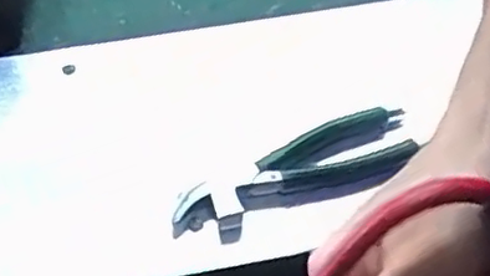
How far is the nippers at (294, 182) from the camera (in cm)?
52.0
